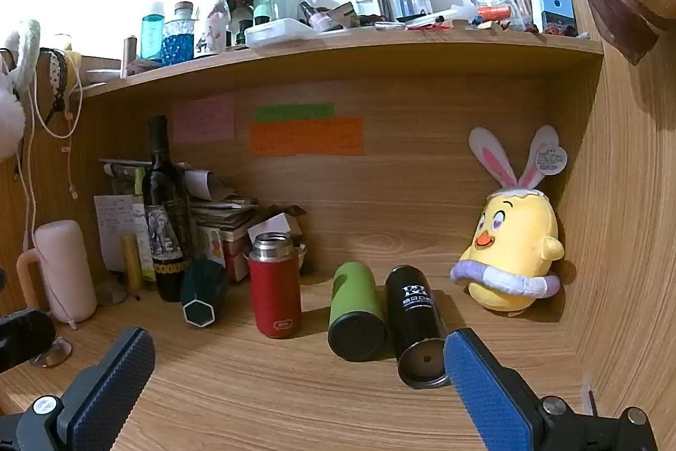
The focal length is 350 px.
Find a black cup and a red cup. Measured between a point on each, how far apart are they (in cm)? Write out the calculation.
Black cup: at (414, 319), depth ≈ 34.2 cm
Red cup: at (271, 258), depth ≈ 41.0 cm
Gap in the image plane ≈ 16.5 cm
Depth gap = 41.0 - 34.2 = 6.8 cm
Distance = √(gap in the image plane² + depth gap²) = √(16.5² + 6.8²) = 17.8 cm
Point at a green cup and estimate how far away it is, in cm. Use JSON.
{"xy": [355, 314], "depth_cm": 35.9}
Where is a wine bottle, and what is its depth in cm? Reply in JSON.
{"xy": [165, 198], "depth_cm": 49.7}
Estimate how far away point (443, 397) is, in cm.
29.7
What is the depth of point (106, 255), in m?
0.599
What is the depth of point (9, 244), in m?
0.401
